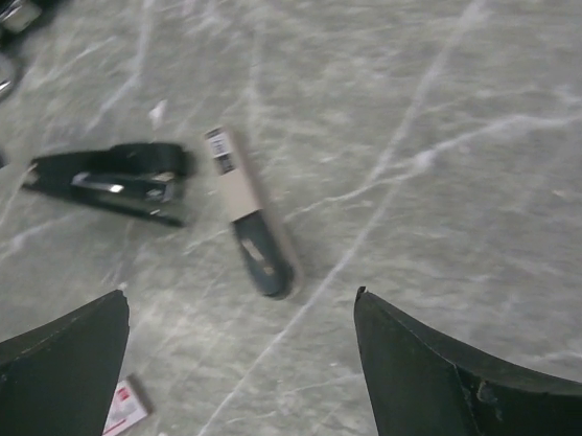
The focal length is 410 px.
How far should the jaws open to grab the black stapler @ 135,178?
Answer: 56 mm.
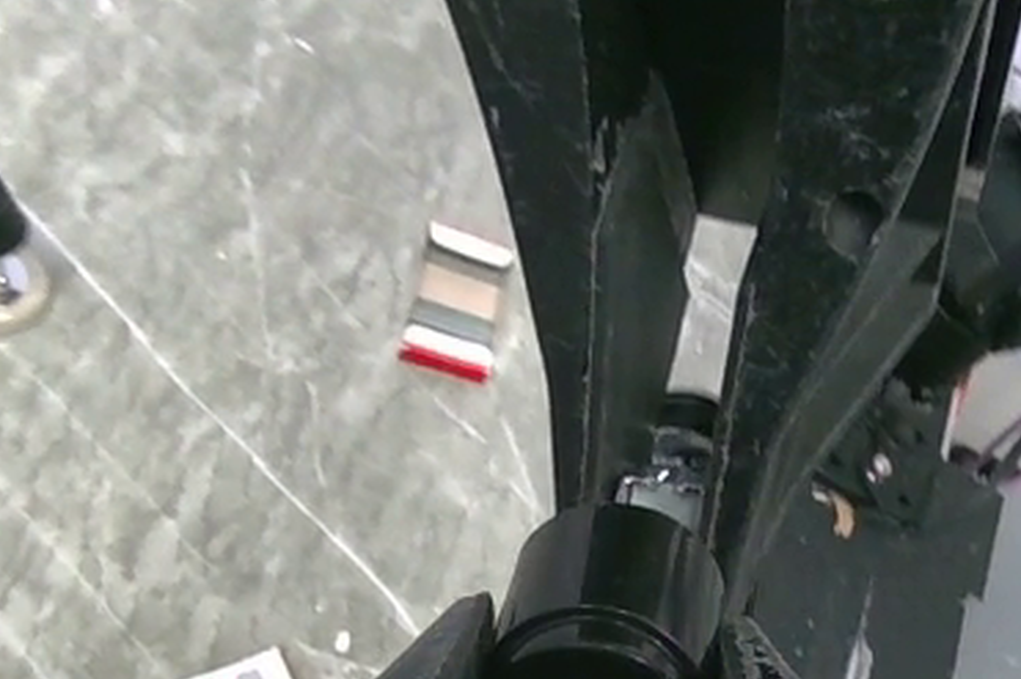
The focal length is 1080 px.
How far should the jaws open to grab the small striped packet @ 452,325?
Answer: 36 mm.
